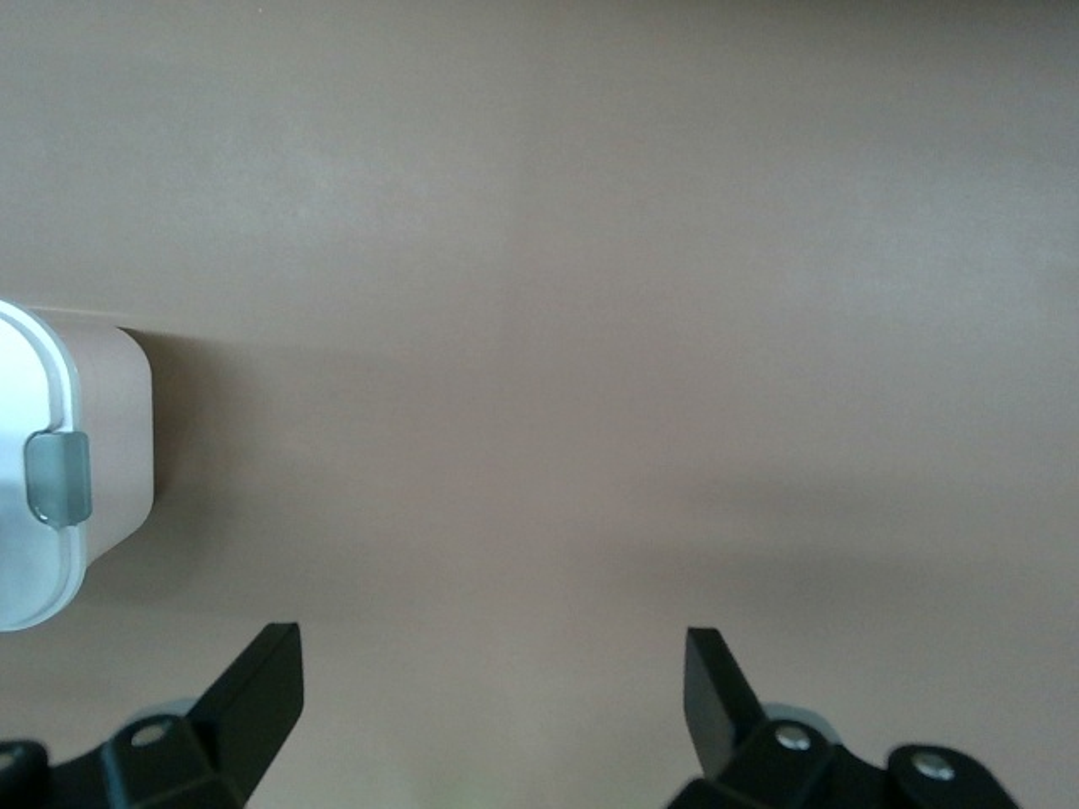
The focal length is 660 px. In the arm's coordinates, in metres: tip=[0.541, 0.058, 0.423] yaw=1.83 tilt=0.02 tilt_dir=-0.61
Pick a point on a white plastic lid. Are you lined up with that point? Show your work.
White plastic lid: pixel (42, 445)
Spot straight below the gripper: (535, 411)
Offset right in the image ≈ -0.327 m
Offset up in the image ≈ 0.004 m
Image right, in the arm's axes = (cos(yaw), sin(yaw)) = (cos(1.83), sin(1.83)) = (-0.256, 0.967)
Image up, in the arm's axes = (-sin(yaw), cos(yaw)) = (-0.967, -0.256)
Move = offset right × image right + offset up × image up = -0.327 × (-0.256, 0.967) + 0.004 × (-0.967, -0.256) = (0.080, -0.317) m
New position = tip + move = (0.541, 0.058) + (0.080, -0.317) = (0.621, -0.259) m
Distance to move = √(0.080² + (-0.317)²) = 0.327 m
Lined up (within 0.02 m)? 0.327 ≥ 0.02, so no
